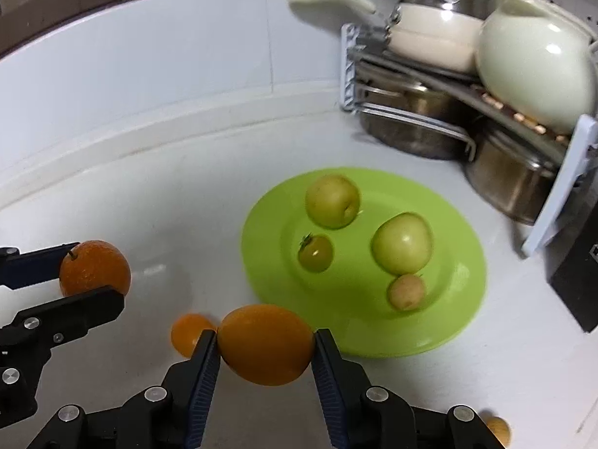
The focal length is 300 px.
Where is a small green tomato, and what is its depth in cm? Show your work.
Position in the image: (315, 253)
Edges: (309, 271), (323, 235)
Apparent size = sqrt((323 - 309)^2 + (271 - 235)^2) = 39 px
Actual size ≈ 3.0 cm
Distance = focal length * actual size / apparent size = 300 * 3.0 / 39 = 23.1 cm
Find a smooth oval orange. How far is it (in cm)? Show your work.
Position in the image: (266, 344)
Edges: (218, 345), (313, 345)
Apparent size = 313 - 218 = 95 px
Actual size ≈ 3.5 cm
Distance = focal length * actual size / apparent size = 300 * 3.5 / 95 = 11.1 cm
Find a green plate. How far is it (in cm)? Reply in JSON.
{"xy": [451, 311], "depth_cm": 18.9}
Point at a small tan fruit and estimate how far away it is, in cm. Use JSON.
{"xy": [406, 292], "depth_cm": 19.4}
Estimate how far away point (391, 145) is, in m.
0.385
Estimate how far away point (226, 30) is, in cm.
35.5
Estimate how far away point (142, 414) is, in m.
0.066
